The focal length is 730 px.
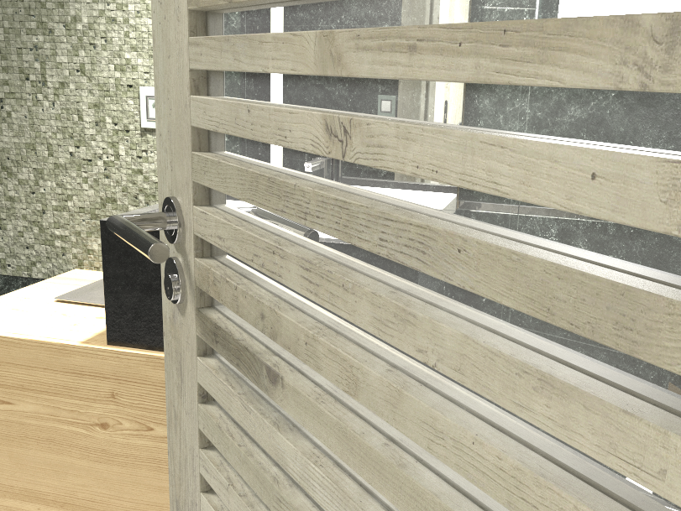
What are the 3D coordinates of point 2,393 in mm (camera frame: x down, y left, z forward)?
(366, 885, 2027)

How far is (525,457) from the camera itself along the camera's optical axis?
450 mm

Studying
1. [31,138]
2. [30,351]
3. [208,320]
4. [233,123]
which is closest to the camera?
[233,123]

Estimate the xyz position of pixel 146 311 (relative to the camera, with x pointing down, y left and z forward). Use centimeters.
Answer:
(14, 48, 187)

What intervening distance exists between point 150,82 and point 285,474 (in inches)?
73.5

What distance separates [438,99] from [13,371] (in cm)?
179

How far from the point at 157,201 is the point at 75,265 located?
1.33 feet

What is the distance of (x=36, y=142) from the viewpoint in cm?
258

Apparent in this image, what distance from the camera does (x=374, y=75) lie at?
1.78 feet

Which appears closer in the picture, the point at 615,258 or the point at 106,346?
the point at 615,258

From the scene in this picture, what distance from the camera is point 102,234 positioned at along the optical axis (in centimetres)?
186

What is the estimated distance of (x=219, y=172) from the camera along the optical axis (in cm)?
83

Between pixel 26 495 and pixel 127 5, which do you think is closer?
pixel 26 495

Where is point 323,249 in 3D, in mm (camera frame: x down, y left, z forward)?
(-5, 15, 683)

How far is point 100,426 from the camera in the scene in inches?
77.2

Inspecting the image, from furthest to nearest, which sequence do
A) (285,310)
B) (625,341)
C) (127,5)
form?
1. (127,5)
2. (285,310)
3. (625,341)

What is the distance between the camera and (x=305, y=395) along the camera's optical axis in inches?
27.5

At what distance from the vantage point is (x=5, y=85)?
8.43ft

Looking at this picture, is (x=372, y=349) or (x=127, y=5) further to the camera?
(x=127, y=5)

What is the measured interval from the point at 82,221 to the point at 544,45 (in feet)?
7.92

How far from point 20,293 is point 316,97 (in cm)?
195

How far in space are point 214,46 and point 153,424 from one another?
133 cm

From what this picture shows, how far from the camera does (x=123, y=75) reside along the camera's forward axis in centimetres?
243
